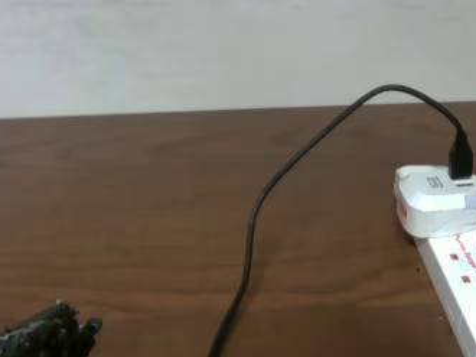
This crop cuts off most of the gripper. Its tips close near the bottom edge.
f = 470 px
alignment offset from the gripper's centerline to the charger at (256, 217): 5 centimeters to the left / 13 centimeters down
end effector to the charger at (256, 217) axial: 29 centimeters
